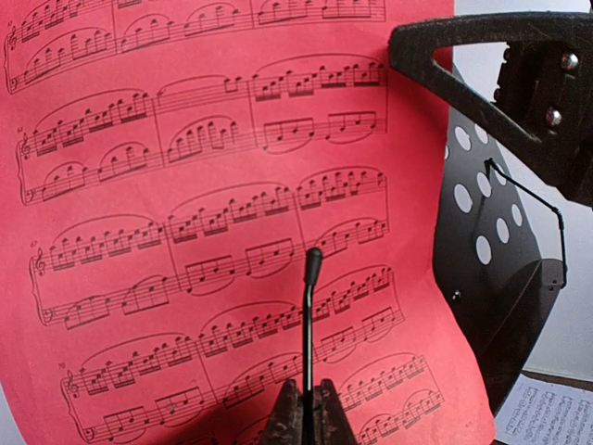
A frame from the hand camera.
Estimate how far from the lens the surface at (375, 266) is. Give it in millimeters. 143 millimeters
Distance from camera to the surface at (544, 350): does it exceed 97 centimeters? no
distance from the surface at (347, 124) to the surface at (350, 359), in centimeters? 10.3 centimeters
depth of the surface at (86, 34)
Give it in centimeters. 7.1 centimeters
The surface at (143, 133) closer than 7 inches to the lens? yes
